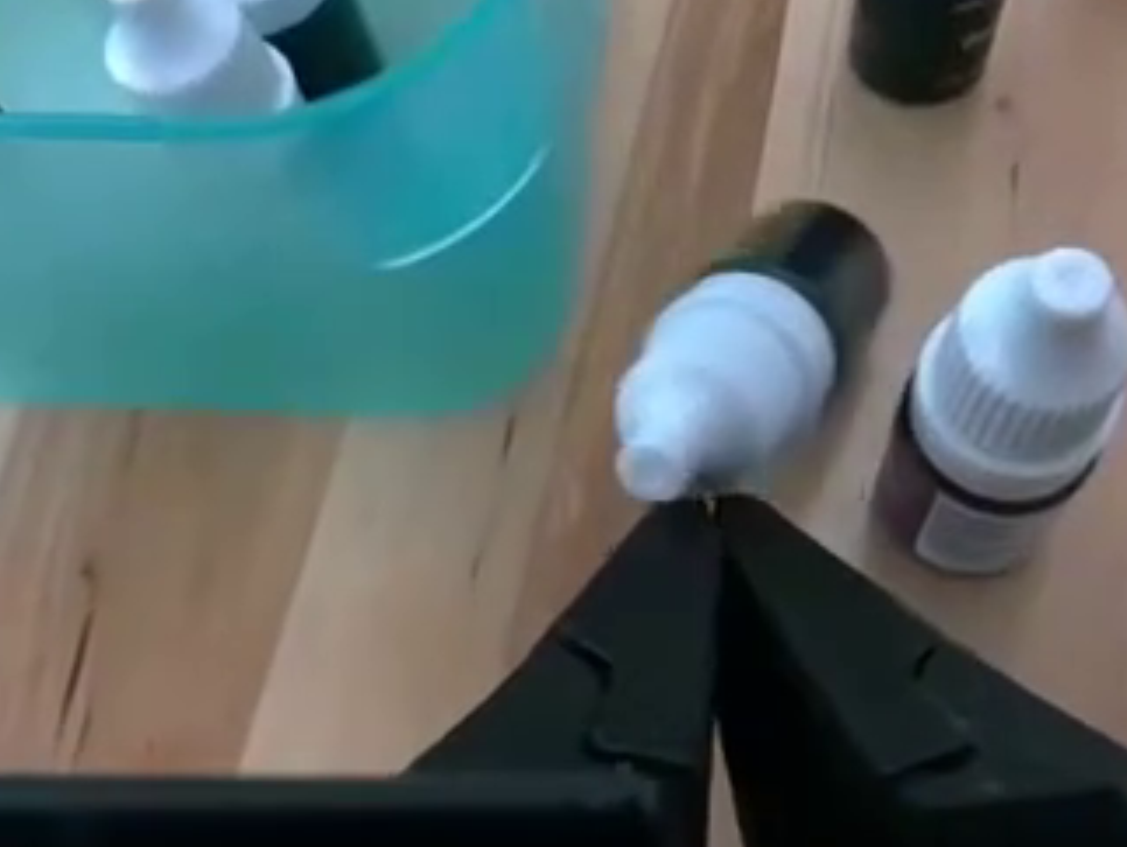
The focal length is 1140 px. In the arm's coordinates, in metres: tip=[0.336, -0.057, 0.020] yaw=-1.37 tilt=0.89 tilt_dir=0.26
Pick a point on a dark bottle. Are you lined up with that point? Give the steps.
Dark bottle: at (747, 348)
Where the gripper would land, going straight down: (726, 554)
Error right in the picture ≈ 0.002 m
Error up in the picture ≈ 0.014 m
Picture right, in the arm's axes = (cos(yaw), sin(yaw)) = (cos(-1.37), sin(-1.37)) = (0.199, -0.980)
Picture up, in the arm's axes = (-sin(yaw), cos(yaw)) = (0.980, 0.199)
Move = error right * picture right + error up * picture up = 0.002 * (0.199, -0.980) + 0.014 * (0.980, 0.199) = (0.014, 0.001) m
Target = tip + move = (0.336, -0.057) + (0.014, 0.001) = (0.350, -0.056) m
Distance to move = sqrt(0.014^2 + 0.001^2) = 0.014 m
Lined up (within 0.02 m)? 0.014 < 0.02, so yes
